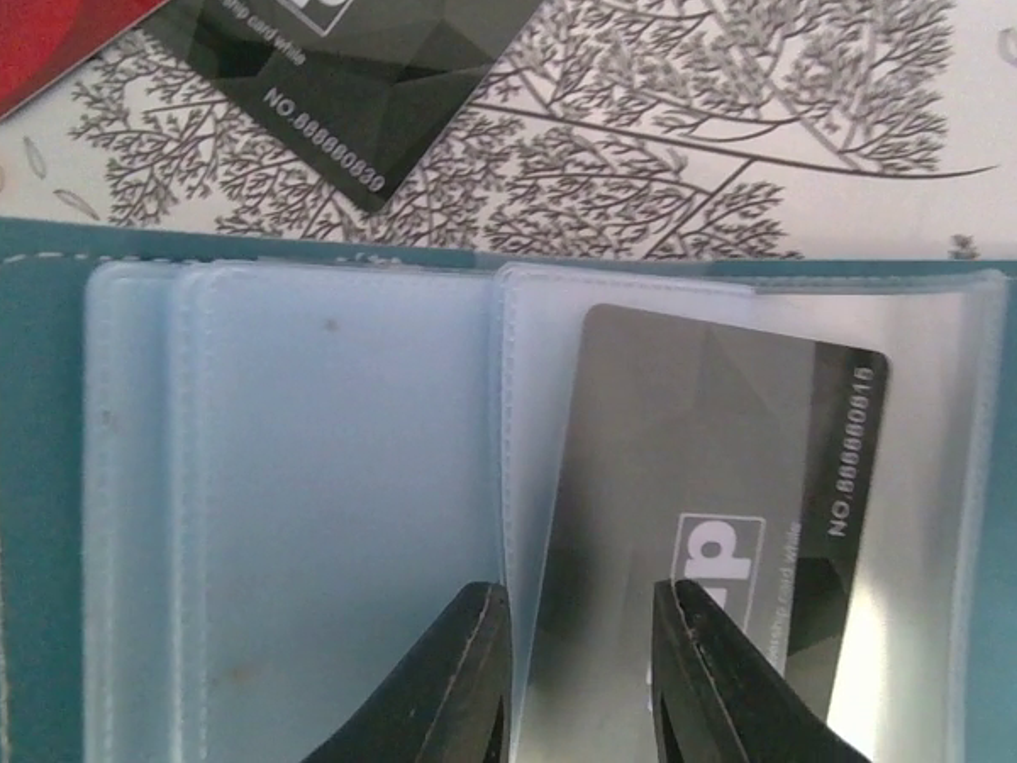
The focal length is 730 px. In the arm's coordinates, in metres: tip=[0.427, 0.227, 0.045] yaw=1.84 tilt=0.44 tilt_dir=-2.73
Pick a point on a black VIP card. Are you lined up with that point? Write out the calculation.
Black VIP card: pixel (707, 407)
Going straight down, the gripper lands at: (594, 613)
Offset right in the picture ≈ 0.016 m
Offset up in the picture ≈ 0.027 m
Picture right, in the arm's axes = (cos(yaw), sin(yaw)) = (cos(1.84), sin(1.84)) = (-0.266, 0.964)
Picture up, in the arm's axes = (-sin(yaw), cos(yaw)) = (-0.964, -0.266)
Move = offset right × picture right + offset up × picture up = 0.016 × (-0.266, 0.964) + 0.027 × (-0.964, -0.266) = (-0.030, 0.008) m
Target = tip + move = (0.427, 0.227) + (-0.030, 0.008) = (0.397, 0.235) m
Distance to move = √((-0.030)² + 0.008²) = 0.031 m
Lined up (within 0.02 m)? 0.031 ≥ 0.02, so no
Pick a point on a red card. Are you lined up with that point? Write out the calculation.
Red card: pixel (22, 9)
Going straight down, the gripper lands at: (594, 613)
Offset right in the picture ≈ -0.107 m
Offset up in the picture ≈ 0.100 m
Picture right, in the arm's axes = (cos(yaw), sin(yaw)) = (cos(1.84), sin(1.84)) = (-0.266, 0.964)
Picture up, in the arm's axes = (-sin(yaw), cos(yaw)) = (-0.964, -0.266)
Move = offset right × picture right + offset up × picture up = -0.107 × (-0.266, 0.964) + 0.100 × (-0.964, -0.266) = (-0.068, -0.130) m
Target = tip + move = (0.427, 0.227) + (-0.068, -0.130) = (0.359, 0.097) m
Distance to move = √((-0.068)² + (-0.130)²) = 0.147 m
Lined up (within 0.02 m)? 0.147 ≥ 0.02, so no
